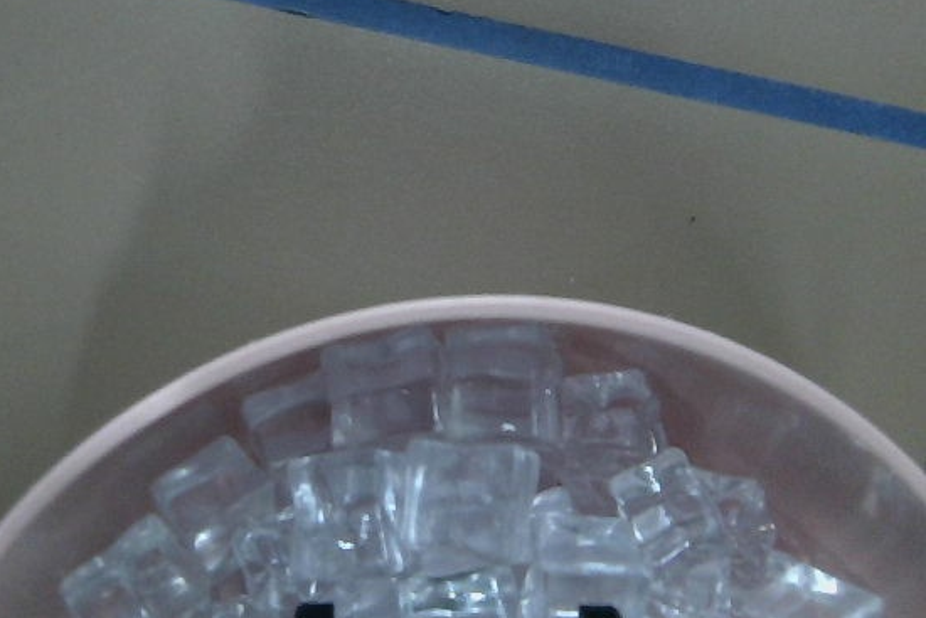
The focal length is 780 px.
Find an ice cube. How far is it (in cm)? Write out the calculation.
Pixel: (472, 492)
Edges: (465, 570), (473, 444)
Size in the image = √((473 − 465)² + (570 − 444)²) = 126 px
Real size ≈ 2.6 cm
Depth = focal length × real size ÷ size in the image = 780 × 2.6 ÷ 126 = 16.1 cm
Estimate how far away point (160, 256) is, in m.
0.218
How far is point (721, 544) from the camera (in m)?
0.169
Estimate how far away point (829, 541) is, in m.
0.163
